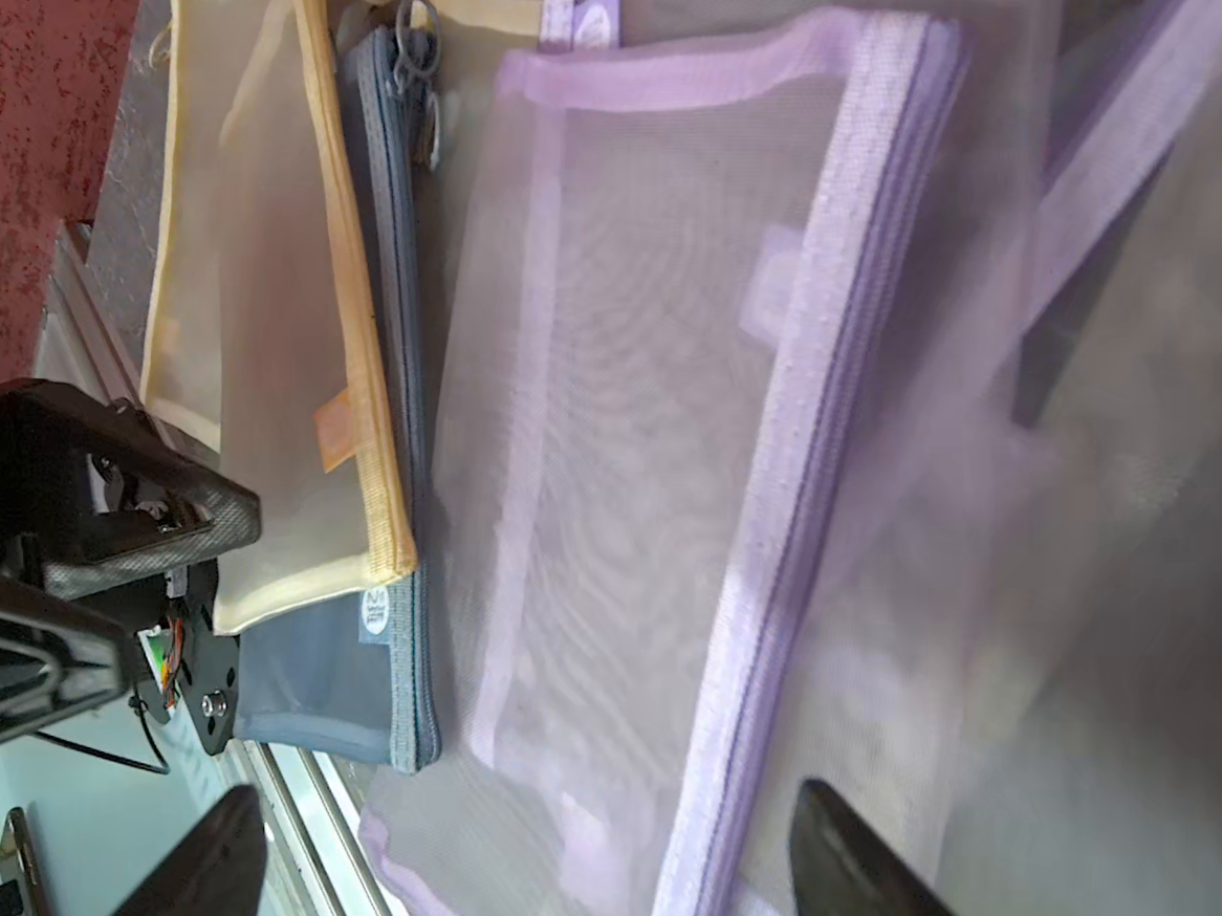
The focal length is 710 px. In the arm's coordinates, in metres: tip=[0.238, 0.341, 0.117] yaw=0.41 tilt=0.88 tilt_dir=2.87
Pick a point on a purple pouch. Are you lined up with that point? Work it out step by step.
Purple pouch: at (632, 426)
Spot straight below the gripper: (716, 726)
Offset right in the image ≈ -0.025 m
Offset up in the image ≈ 0.055 m
Image right, in the arm's axes = (cos(yaw), sin(yaw)) = (cos(0.41), sin(0.41)) = (0.917, 0.399)
Image up, in the arm's axes = (-sin(yaw), cos(yaw)) = (-0.399, 0.917)
Move = offset right × image right + offset up × image up = -0.025 × (0.917, 0.399) + 0.055 × (-0.399, 0.917) = (-0.045, 0.040) m
Target = tip + move = (0.238, 0.341) + (-0.045, 0.040) = (0.193, 0.381) m
Length of the move = √((-0.045)² + 0.040²) = 0.060 m
Lined up (within 0.02 m)? 0.060 ≥ 0.02, so no
